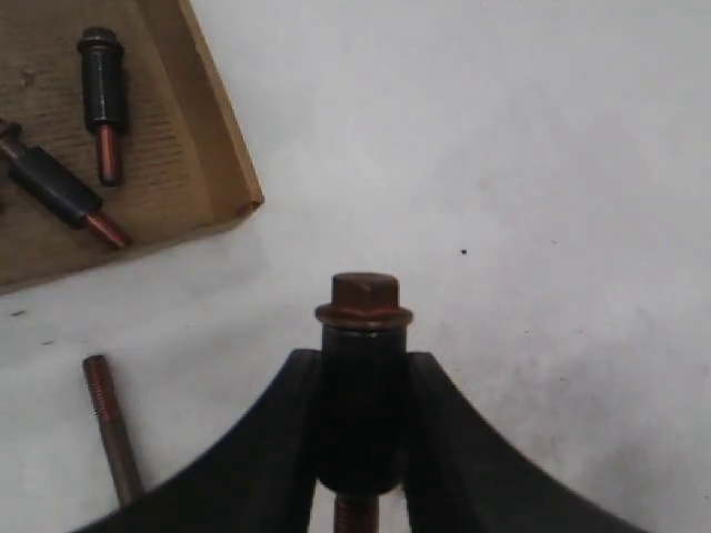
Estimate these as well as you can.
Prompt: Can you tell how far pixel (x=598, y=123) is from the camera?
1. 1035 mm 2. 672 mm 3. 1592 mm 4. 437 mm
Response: 4. 437 mm

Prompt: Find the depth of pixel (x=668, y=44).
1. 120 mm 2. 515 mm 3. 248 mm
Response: 2. 515 mm

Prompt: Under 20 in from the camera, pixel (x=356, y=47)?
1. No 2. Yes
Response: 2. Yes

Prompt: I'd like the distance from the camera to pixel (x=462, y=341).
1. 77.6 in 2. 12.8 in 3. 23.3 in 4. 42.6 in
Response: 2. 12.8 in

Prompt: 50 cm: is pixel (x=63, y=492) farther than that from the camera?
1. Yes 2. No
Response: 2. No

